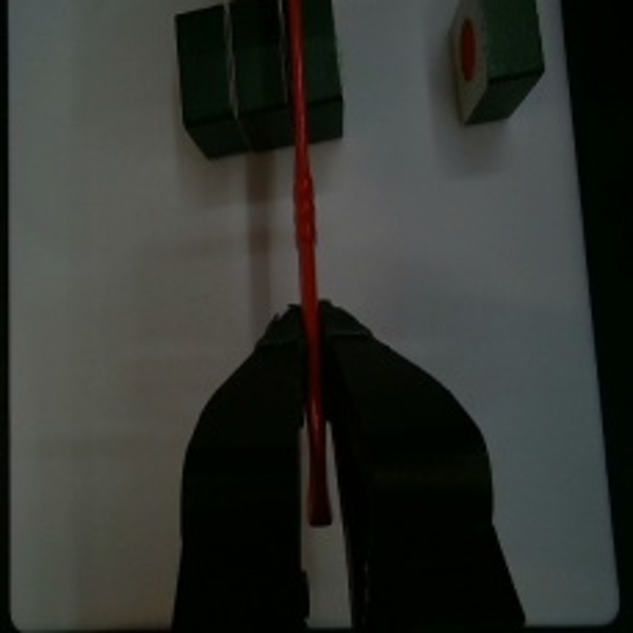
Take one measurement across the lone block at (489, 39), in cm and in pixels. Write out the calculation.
Actual span ≈ 3.8 cm
Opposite edges: (451, 44), (539, 33)
Apparent span = √((539 − 451)² + (44 − 33)²) = 89 px
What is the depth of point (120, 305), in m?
0.21
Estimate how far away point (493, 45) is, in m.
0.16
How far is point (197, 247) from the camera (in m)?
0.21
